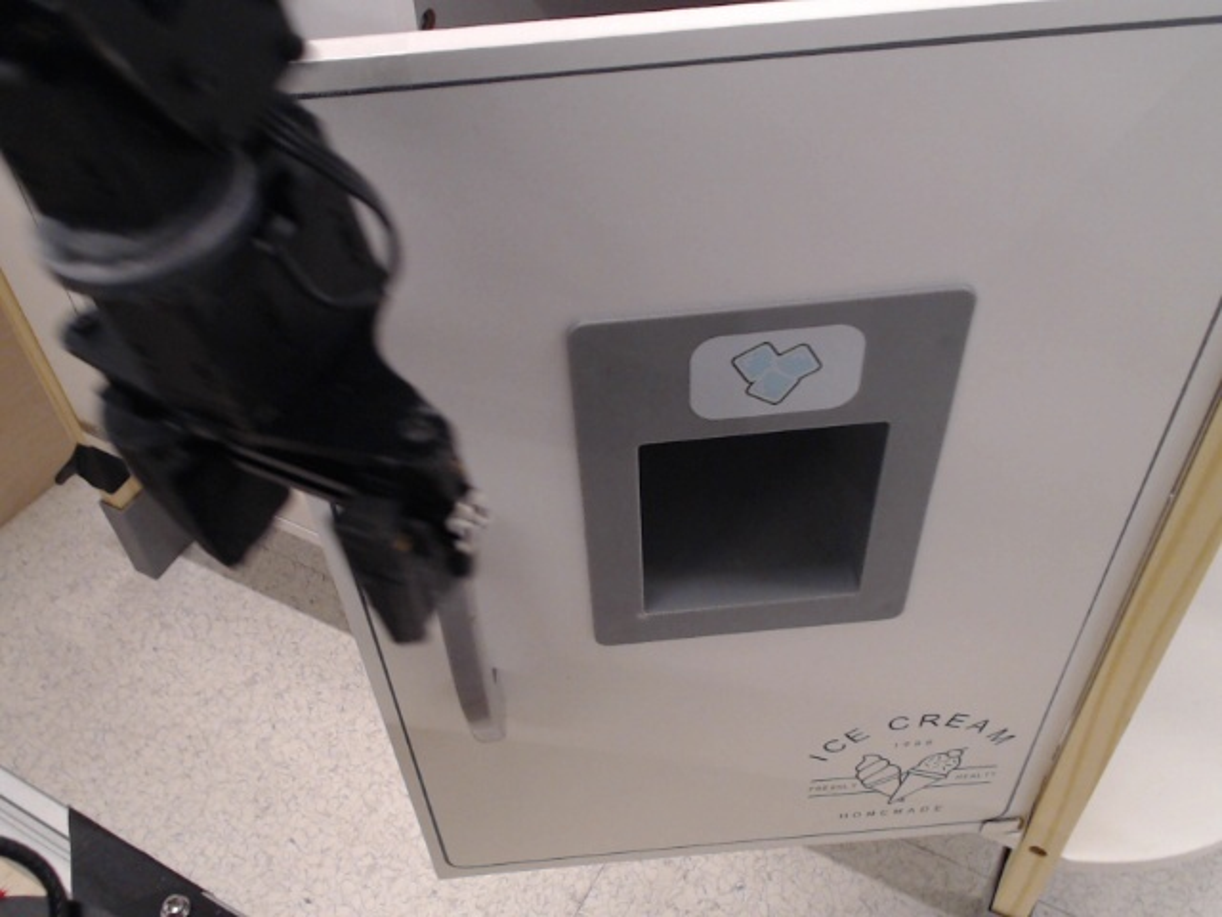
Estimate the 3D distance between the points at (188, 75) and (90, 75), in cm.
1.4
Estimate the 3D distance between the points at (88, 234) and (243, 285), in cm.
2.7
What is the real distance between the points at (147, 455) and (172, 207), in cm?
8.1
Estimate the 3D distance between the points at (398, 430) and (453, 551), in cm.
5.9
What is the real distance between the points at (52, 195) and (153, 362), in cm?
4.0
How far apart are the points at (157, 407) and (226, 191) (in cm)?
8.0
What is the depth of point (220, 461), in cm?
27.7
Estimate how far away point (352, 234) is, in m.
0.235
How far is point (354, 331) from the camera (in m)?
0.238
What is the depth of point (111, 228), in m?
0.192
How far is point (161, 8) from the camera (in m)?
0.173
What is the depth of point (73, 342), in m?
0.250
